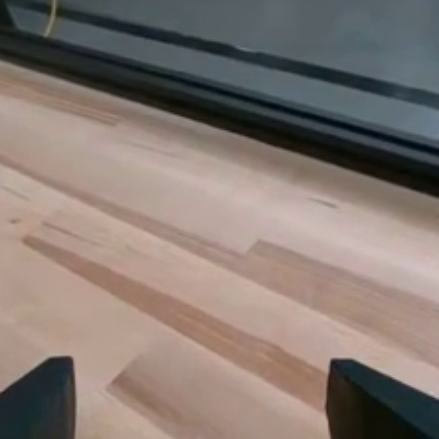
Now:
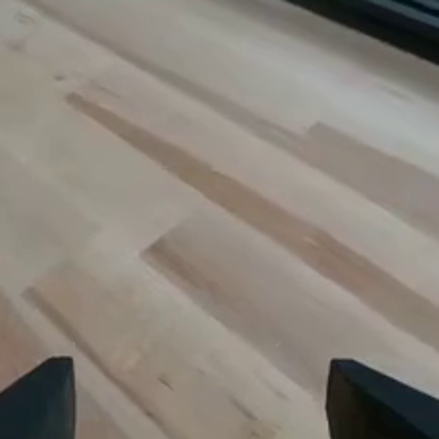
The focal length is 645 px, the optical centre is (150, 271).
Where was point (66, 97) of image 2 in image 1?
[22, 240]
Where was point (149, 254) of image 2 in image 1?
[115, 388]
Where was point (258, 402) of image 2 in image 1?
out of view
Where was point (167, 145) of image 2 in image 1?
[121, 277]
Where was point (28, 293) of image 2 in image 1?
out of view
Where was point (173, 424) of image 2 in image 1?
out of view
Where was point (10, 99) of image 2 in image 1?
out of view
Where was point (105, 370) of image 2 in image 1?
out of view
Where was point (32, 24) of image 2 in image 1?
out of view
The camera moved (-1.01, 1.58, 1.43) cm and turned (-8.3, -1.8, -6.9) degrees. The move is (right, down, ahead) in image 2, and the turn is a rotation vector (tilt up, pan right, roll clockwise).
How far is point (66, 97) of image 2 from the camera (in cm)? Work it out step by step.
In image 1: (22, 240)
Lens distortion: small
Without the rotation = (22, 240) rotated by (8.3, 1.8, 6.9) degrees = (51, 131)
Parallax in y = 131 - 97 = 34 px
Pixels from centre = 131 - 271 = -140 px
Depth = (focal length * move down - pixels from centre * move ahead) / parallax = (645 * 1.58 - (-140) * 1.43) / 34 = (1019.1 - (-200.2)) / 34 = 1219.3 / 34 = 35.9 cm
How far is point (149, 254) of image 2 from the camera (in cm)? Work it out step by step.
In image 1: (115, 388)
Lens distortion: small
Without the rotation = (115, 388) rotated by (8.3, 1.8, 6.9) degrees = (128, 290)
Parallax in y = 290 - 254 = 36 px
Pixels from centre = 290 - 271 = 19 px
Depth = (focal length * move down - pixels from centre * move ahead) / parallax = (645 * 1.58 - 19 * 1.43) / 36 = (1019.1 - 27.17) / 36 = 991.93 / 36 = 27.6 cm
